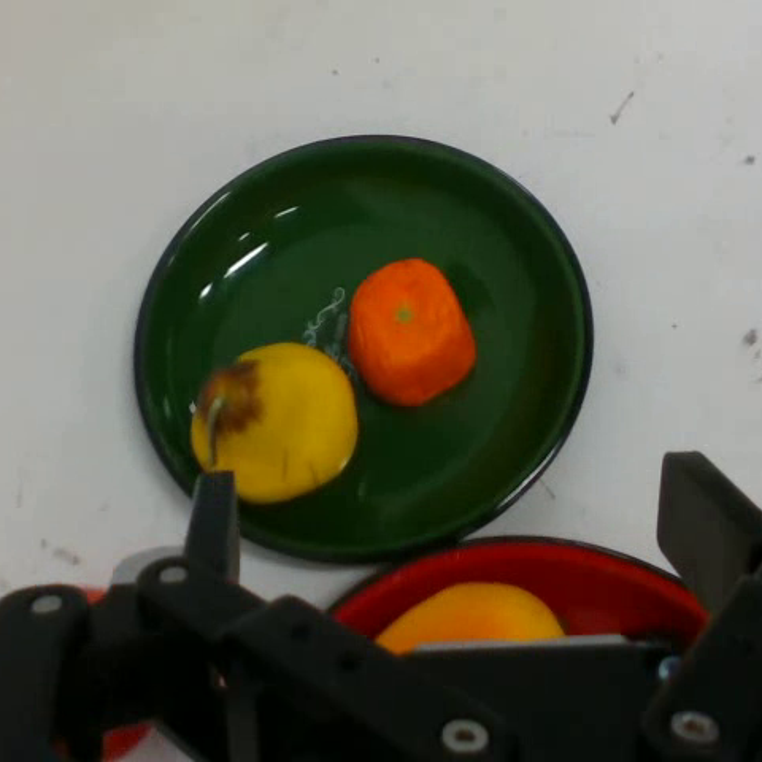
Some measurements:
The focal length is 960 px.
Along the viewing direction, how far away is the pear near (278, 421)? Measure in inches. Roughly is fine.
about 16 in
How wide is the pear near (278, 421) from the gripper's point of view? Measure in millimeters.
about 78 mm
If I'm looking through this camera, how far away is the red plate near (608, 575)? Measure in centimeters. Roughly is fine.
about 40 cm
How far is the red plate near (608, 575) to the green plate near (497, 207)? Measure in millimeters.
about 197 mm
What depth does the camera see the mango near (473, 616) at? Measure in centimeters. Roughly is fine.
about 39 cm
